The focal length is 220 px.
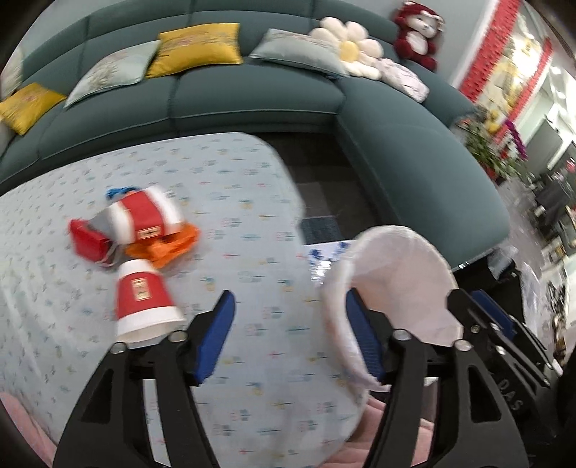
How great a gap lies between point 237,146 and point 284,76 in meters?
0.587

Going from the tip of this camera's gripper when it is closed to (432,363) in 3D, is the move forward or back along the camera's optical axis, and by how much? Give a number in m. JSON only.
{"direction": "back", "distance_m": 0.068}

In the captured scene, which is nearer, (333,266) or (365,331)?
(365,331)

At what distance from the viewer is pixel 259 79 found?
27.54 inches

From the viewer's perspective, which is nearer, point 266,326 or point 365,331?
point 365,331

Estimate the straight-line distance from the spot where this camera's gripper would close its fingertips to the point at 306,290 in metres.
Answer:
0.151

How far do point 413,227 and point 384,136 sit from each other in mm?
332

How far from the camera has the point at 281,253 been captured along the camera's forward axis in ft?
0.975

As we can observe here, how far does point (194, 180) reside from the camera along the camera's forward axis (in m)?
0.337

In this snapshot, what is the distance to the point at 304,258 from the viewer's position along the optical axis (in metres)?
0.300

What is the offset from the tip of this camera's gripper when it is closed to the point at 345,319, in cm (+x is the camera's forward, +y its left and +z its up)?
(9.4, -6.2, -5.8)

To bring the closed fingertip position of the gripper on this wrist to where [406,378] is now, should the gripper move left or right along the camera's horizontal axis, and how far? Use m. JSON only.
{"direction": "right", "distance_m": 0.039}

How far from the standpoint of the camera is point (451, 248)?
48.2cm

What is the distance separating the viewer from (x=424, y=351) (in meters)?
0.063

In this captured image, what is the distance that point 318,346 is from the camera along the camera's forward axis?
9.45 inches

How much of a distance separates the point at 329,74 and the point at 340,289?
40.16 inches

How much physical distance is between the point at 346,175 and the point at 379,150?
1.422 ft

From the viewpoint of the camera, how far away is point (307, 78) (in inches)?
30.17

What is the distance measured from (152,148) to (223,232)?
26.1 centimetres

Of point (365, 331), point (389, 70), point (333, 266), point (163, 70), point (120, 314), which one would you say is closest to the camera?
point (365, 331)

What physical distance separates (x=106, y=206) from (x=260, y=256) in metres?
0.282

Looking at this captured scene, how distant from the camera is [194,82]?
0.643 meters

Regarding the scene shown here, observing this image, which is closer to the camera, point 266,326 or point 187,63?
point 266,326

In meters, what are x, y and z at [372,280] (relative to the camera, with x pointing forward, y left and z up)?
(0.435, -0.176, -0.096)

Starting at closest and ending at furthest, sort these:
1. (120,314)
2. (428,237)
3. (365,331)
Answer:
(365,331) < (120,314) < (428,237)

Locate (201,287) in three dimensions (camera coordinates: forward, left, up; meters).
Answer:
(0.252, 0.106, -0.065)

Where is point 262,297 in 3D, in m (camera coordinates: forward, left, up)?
(0.261, 0.031, -0.076)
